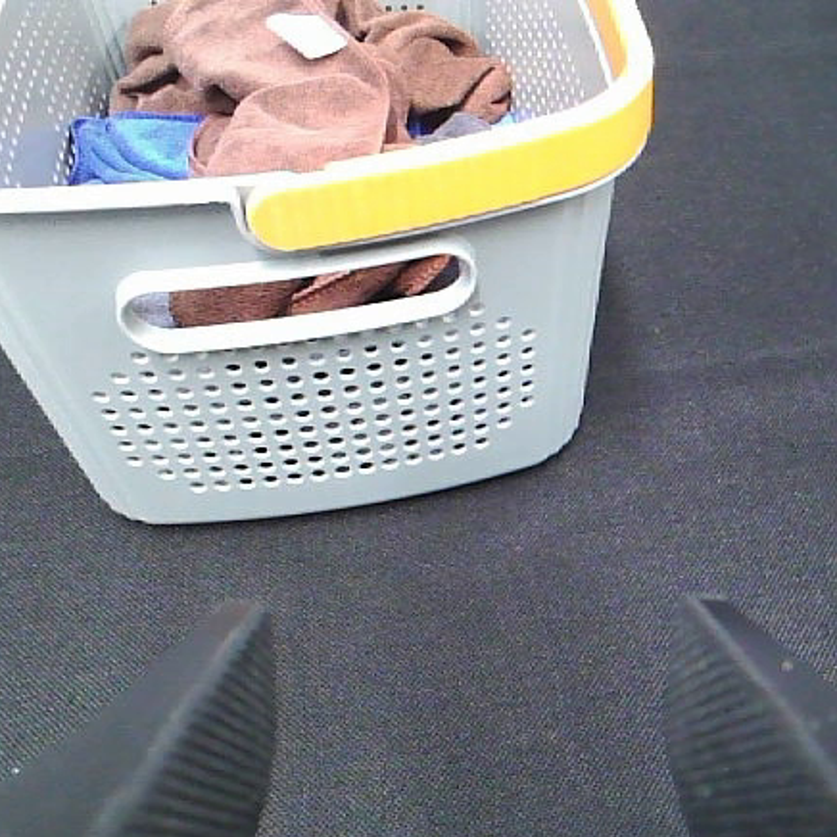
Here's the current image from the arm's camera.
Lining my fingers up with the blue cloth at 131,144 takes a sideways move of 16.6 cm to the left.
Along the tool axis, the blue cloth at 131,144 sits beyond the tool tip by 40.7 cm.
